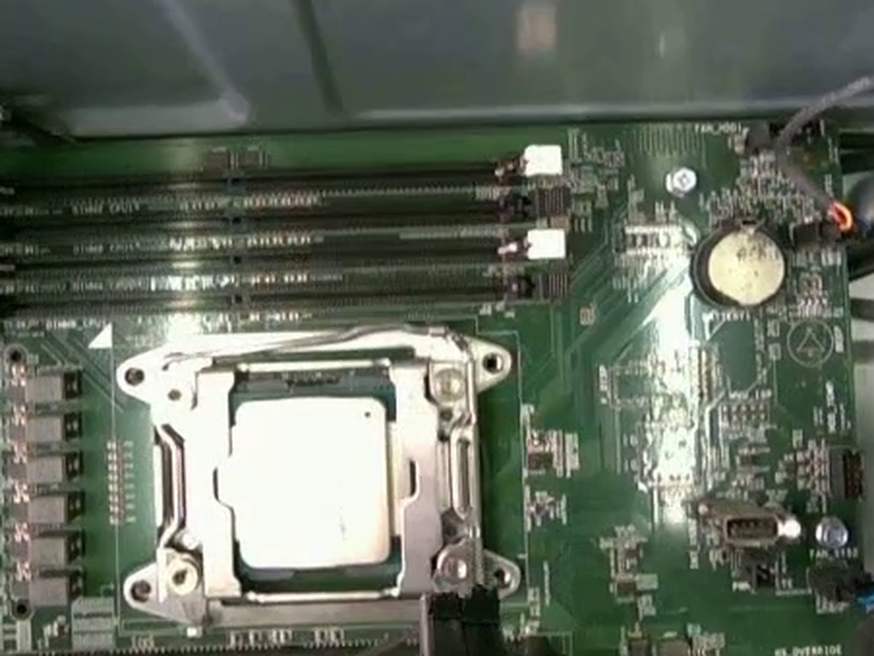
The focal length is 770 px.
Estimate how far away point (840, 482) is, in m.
0.197
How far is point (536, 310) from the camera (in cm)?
20.2
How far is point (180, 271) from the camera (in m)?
0.201
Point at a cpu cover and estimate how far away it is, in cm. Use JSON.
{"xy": [457, 453], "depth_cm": 19.4}
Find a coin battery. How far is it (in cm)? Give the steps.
Location: (737, 264)
Edges: (691, 266), (787, 266)
Size in the image = 787 − 691 = 96 px
Real size ≈ 2.4 cm
Distance = focal length × real size ÷ size in the image = 770 × 2.4 ÷ 96 = 19.2 cm
